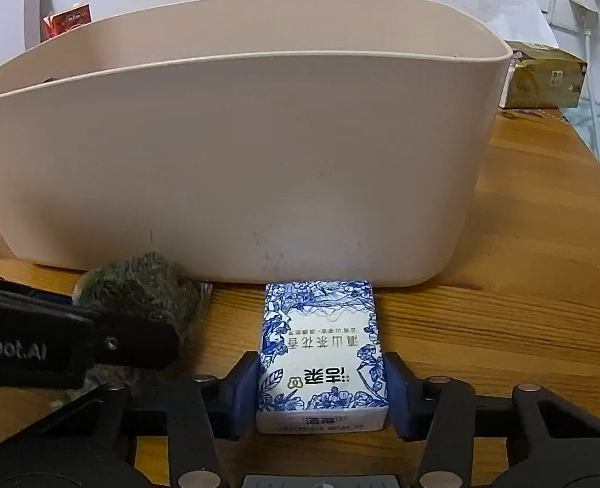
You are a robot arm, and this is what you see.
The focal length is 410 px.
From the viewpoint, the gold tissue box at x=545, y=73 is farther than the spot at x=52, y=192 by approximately 7.9 inches.
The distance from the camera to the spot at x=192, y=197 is 6.1 inches.
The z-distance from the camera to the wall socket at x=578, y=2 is 15.2 inches.
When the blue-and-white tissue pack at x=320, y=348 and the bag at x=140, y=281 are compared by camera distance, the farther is the bag.
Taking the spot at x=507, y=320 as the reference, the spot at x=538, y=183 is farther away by 3.7 inches.
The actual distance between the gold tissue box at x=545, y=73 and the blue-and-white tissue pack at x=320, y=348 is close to 16.3 inches.
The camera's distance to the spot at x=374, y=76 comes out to 4.6 inches.
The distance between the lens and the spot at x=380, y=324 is 7.2 inches.
